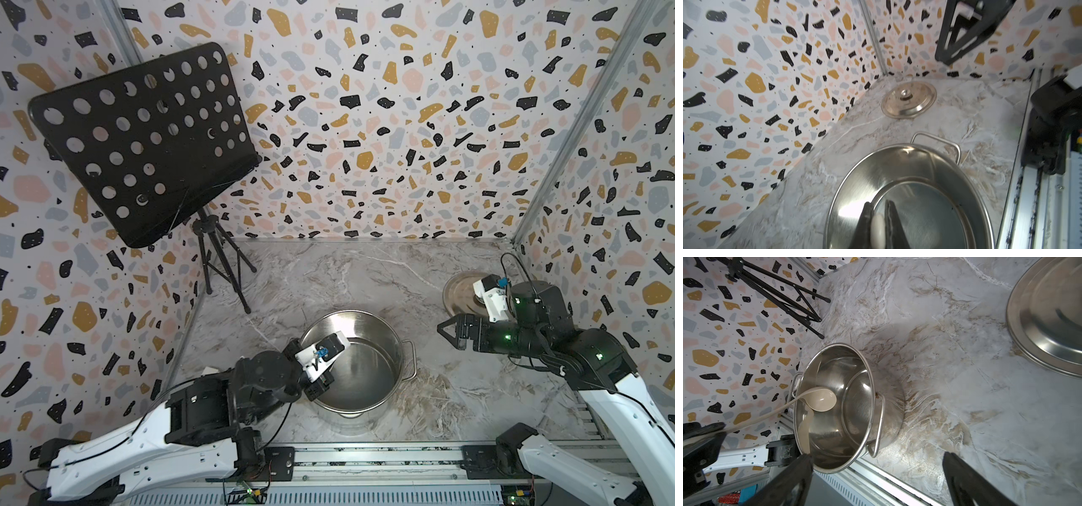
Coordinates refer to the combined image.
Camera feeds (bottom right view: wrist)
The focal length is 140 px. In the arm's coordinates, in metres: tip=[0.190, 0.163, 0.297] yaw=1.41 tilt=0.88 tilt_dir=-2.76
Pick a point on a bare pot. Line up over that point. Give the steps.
Bare pot: at (856, 386)
Where the gripper would land: (945, 432)
Gap right in the picture ≈ -0.272 m
Gap up in the picture ≈ 0.131 m
Picture right, in the arm's axes = (cos(yaw), sin(yaw)) = (cos(1.41), sin(1.41)) = (0.160, 0.987)
Picture up, in the arm's axes = (-sin(yaw), cos(yaw)) = (-0.987, 0.160)
Move = gap right × picture right + gap up × picture up = -0.272 × (0.160, 0.987) + 0.131 × (-0.987, 0.160) = (-0.173, -0.248) m
Goal = tip + move = (0.190, 0.163) + (-0.173, -0.248) = (0.017, -0.085) m
Length of the move = √((-0.173)² + (-0.248)²) = 0.302 m
Already lined up (within 0.02 m)? 0.302 ≥ 0.02, so no
